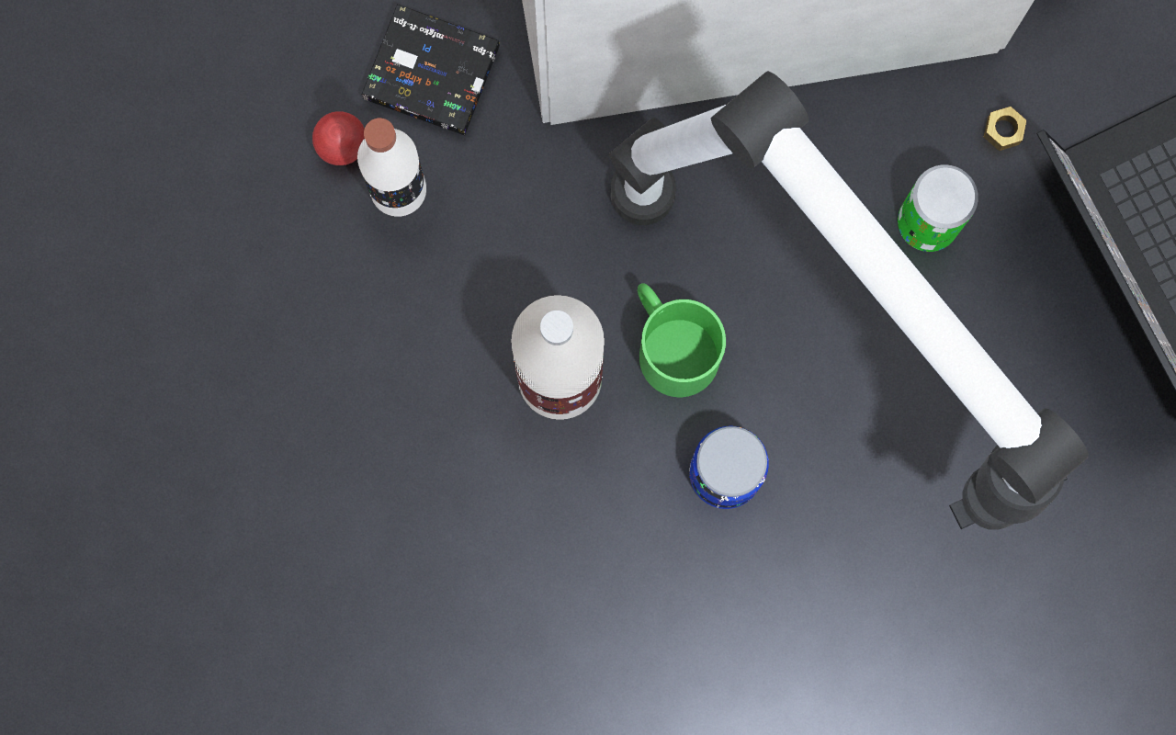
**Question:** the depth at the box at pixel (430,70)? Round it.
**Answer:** The camera is separated from the box at pixel (430,70) by 2.5 meters.

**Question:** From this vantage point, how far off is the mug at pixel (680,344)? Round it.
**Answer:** By my estimate, the mug at pixel (680,344) is 2.4 meters from the camera.

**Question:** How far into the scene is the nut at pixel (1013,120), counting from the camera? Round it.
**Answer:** Along the camera's viewing axis, the nut at pixel (1013,120) is 2.5 meters out.

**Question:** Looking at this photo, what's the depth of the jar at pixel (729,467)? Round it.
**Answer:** The distance between the lens and the jar at pixel (729,467) is 2.3 meters.

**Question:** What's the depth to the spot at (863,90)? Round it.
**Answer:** Looking through the camera, the spot at (863,90) is about 2.5 meters away.

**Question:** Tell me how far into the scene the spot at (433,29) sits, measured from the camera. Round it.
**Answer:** Measured from the camera, the spot at (433,29) is 2.5 meters away.

